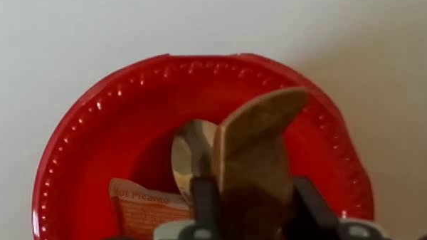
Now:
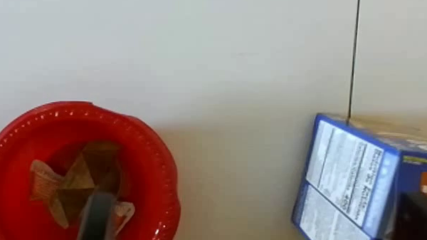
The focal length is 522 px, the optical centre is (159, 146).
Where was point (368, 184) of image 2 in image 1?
out of view
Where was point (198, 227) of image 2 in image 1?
[390, 203]
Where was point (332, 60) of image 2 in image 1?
out of view
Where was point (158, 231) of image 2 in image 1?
hidden
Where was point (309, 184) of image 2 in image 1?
out of view
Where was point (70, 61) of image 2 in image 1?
[115, 16]
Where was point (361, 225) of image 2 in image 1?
out of view
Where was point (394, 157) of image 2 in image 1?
out of view
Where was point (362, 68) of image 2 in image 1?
out of view
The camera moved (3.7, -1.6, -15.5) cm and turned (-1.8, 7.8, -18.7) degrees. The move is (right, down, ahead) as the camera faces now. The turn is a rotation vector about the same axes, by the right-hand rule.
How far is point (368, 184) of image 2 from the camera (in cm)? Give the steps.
Match in image 1: out of view, so can't triangulate
Depth: about 32.1 cm
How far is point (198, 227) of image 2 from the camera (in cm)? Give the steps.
Match in image 1: (390, 203)
Lens distortion: small
Corrected for the turn = (390, 203) rotated by (1.8, -7.8, 18.7) degrees = (284, 241)
Parallax in x = 284 - 198 = 86 px
Pixels from centre = 284 - 159 = 125 px
Depth = (focal length * move right - pixels from centre * move ahead) / parallax = (522 * 3.7 - 125 * (-15.5)) / 86 = (1931.4 - (-1937.5)) / 86 = 3868.9 / 86 = 45.0 cm
